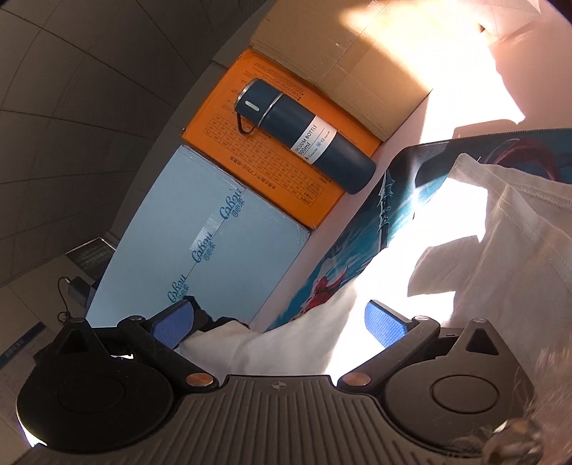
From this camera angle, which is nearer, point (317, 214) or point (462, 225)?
point (462, 225)

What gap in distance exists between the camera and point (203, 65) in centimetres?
331.4

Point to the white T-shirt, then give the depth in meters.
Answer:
[465,272], 0.122 meters

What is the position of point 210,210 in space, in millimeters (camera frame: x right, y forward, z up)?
(-110, 431, 45)

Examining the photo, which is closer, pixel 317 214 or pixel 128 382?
pixel 128 382

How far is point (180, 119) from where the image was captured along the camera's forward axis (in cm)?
364.8

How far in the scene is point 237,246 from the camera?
442 millimetres

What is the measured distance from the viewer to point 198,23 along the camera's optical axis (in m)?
2.341

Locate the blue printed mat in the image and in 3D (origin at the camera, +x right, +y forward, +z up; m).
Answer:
(361,247), at (0.087, 0.266, -0.010)

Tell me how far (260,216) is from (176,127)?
3939 millimetres

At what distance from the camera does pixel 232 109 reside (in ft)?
1.317

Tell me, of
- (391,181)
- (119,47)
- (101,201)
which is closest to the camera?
(391,181)

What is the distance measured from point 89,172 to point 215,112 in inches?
120.58

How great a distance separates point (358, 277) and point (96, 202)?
3.932 m

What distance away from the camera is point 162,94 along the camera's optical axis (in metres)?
2.954

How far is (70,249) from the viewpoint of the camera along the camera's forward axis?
299.4cm

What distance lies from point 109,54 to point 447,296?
2689mm

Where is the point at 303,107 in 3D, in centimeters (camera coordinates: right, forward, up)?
(3.8, 34.5, 18.5)

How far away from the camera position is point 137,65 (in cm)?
206.0
